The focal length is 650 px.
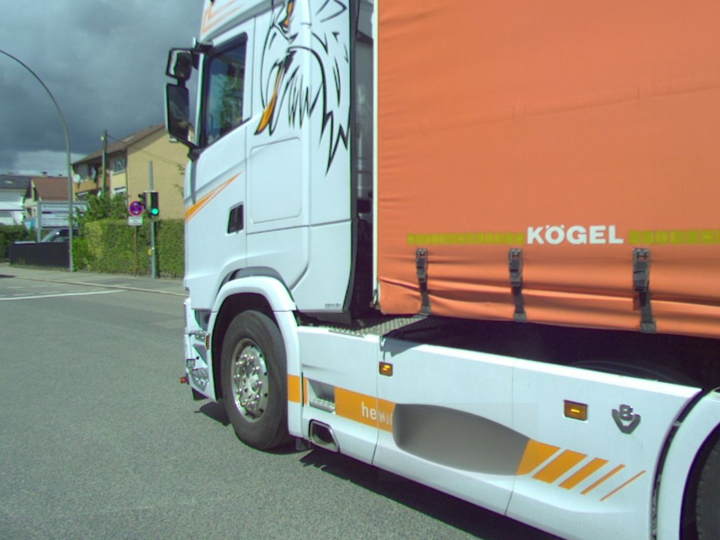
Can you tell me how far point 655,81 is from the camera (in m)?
2.25

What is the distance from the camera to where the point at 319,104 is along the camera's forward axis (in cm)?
394

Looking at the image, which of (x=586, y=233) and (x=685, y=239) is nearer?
(x=685, y=239)

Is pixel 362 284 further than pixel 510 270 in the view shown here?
No

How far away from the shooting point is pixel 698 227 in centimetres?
216

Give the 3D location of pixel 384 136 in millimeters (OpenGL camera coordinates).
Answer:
(138, 702, -3495)

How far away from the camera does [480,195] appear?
13.9 ft

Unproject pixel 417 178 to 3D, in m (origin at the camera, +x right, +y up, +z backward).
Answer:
(0.28, 0.42, -3.08)

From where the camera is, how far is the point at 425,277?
10.2 feet

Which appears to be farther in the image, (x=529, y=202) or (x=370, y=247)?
(x=529, y=202)

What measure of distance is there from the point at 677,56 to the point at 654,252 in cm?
68

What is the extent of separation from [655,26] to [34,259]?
39012 mm

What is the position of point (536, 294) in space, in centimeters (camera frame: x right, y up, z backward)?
(150, -21, -542)

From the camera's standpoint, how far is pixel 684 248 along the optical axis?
2207mm

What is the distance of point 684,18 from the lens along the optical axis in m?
2.17

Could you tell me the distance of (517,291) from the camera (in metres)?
4.86

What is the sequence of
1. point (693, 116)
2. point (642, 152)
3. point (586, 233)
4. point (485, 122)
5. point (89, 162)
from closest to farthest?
point (693, 116)
point (642, 152)
point (586, 233)
point (485, 122)
point (89, 162)

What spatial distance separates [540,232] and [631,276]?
1.34 feet

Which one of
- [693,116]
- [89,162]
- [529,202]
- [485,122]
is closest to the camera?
[693,116]

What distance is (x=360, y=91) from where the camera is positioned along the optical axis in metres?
3.61

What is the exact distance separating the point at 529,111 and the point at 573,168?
83.0 inches

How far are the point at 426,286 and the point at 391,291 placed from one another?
1.32 ft

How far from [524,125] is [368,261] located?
1801 millimetres
